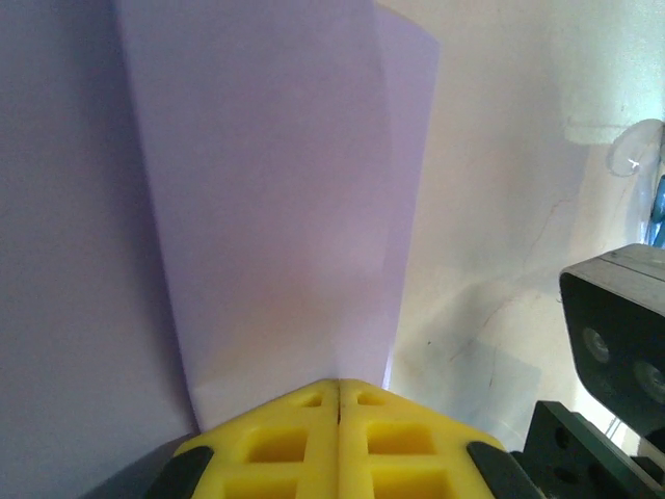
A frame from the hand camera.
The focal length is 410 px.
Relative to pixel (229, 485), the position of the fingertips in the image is higher.
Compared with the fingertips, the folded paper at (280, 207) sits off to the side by 1 cm left.
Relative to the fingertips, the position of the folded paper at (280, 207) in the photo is higher.
